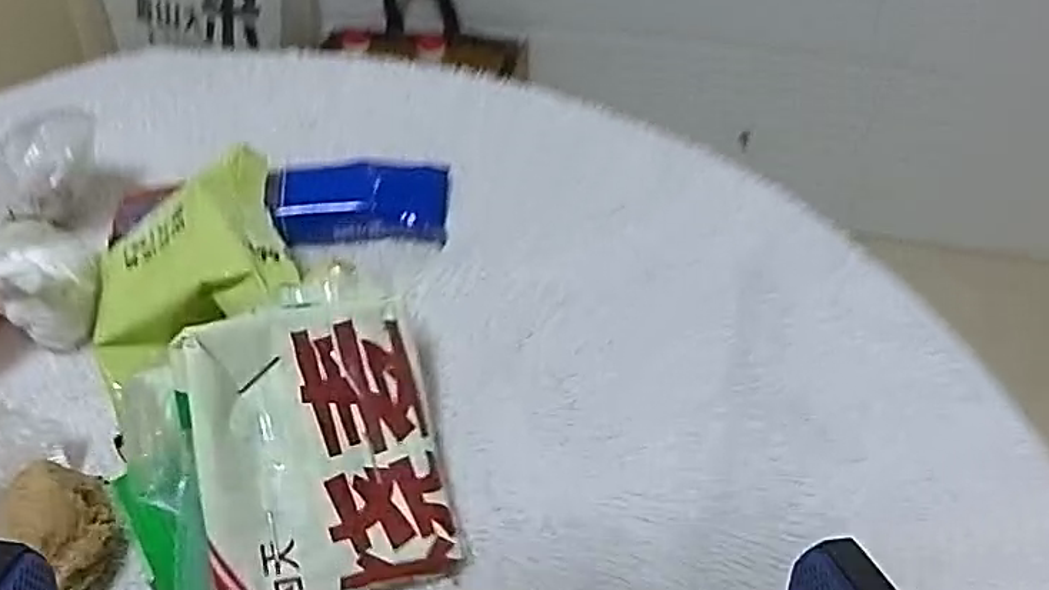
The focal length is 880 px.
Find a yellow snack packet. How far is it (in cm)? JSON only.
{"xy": [209, 253], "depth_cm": 21.7}
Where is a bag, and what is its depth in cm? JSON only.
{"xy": [488, 47], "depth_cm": 107.5}
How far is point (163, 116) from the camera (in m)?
0.312
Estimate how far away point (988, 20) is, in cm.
88.8
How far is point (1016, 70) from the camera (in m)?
0.920
